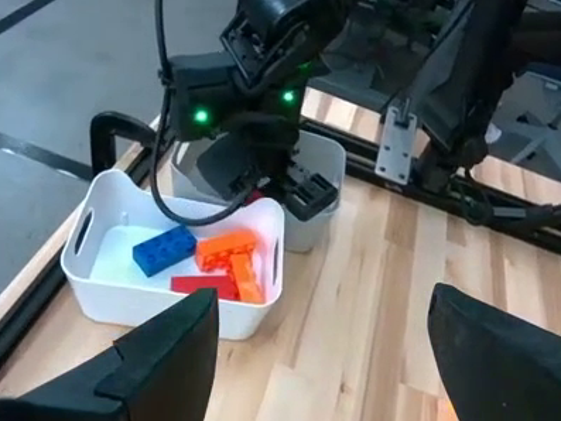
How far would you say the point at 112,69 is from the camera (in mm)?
2100

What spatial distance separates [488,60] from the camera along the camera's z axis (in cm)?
51.6

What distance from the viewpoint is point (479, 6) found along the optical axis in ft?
1.618

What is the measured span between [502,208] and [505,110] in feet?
6.115

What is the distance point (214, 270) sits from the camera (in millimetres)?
494

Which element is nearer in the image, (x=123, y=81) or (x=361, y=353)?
(x=361, y=353)

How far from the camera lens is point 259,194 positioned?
1.654ft

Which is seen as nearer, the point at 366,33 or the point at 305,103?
the point at 305,103

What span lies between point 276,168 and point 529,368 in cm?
41.5

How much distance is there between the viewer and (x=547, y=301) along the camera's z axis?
0.600 m

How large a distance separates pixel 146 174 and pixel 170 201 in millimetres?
84

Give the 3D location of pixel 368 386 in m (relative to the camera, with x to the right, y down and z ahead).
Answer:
(0.090, 0.180, 0.460)

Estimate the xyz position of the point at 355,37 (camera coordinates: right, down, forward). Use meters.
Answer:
(0.418, -0.965, 2.593)

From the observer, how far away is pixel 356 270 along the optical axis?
0.561 metres

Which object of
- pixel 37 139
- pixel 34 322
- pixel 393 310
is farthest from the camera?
pixel 37 139

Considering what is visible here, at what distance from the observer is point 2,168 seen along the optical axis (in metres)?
1.573

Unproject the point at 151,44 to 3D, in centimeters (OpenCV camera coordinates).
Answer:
(-64.2, -82.7, 231.1)

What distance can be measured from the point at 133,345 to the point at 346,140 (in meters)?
0.656

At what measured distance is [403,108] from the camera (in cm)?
78.2

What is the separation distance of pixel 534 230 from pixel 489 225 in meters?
0.065

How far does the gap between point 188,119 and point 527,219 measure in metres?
0.498

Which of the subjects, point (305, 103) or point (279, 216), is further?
point (305, 103)

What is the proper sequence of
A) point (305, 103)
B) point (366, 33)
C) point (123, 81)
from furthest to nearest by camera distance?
point (366, 33), point (123, 81), point (305, 103)
